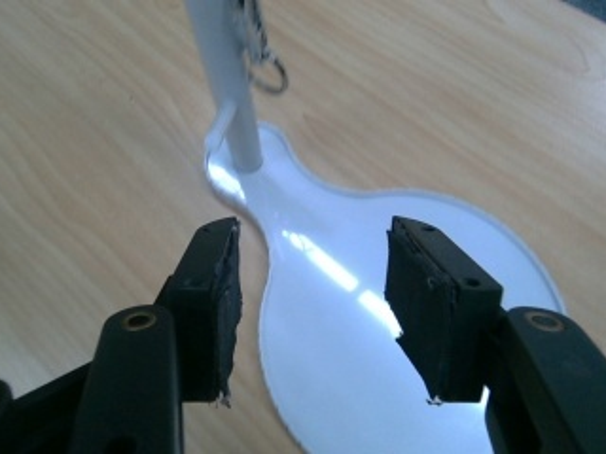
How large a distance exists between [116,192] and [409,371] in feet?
0.720

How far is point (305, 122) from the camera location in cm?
29.6

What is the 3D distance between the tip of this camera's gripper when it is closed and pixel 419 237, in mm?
31

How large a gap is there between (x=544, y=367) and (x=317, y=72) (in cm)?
28.7

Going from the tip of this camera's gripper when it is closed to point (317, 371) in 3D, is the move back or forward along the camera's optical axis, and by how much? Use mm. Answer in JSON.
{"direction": "forward", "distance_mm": 112}

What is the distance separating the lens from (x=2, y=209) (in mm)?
275

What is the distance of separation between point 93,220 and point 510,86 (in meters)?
0.308

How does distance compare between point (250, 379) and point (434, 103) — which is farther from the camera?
point (434, 103)

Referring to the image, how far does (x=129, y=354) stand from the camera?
60 mm

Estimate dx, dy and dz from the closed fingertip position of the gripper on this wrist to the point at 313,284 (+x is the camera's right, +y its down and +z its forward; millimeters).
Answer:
(3, 27, 129)

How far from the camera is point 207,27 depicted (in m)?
0.160

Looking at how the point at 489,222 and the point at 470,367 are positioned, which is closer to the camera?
the point at 470,367

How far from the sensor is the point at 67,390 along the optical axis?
0.061m

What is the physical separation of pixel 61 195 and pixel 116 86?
9.7cm

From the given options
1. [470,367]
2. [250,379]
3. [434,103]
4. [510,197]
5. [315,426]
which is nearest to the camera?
[470,367]

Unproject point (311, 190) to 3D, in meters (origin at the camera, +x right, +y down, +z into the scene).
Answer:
(0.005, -0.024, 0.264)

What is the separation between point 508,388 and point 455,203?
202 millimetres

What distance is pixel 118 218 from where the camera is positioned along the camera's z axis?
10.67 inches

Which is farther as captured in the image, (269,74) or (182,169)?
(269,74)

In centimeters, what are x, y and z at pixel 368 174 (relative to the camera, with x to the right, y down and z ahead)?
(4.3, -3.5, 28.0)

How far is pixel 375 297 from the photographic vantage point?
240mm

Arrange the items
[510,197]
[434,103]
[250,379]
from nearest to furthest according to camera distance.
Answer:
[250,379] → [510,197] → [434,103]

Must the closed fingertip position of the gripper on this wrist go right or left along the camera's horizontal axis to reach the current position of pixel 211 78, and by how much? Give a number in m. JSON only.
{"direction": "left", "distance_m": 0.045}

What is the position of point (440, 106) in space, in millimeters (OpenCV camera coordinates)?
(97, -86, 299)

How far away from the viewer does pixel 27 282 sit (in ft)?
0.840

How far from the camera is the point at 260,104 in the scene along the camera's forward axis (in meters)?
0.302

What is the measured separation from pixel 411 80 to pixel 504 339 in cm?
27.3
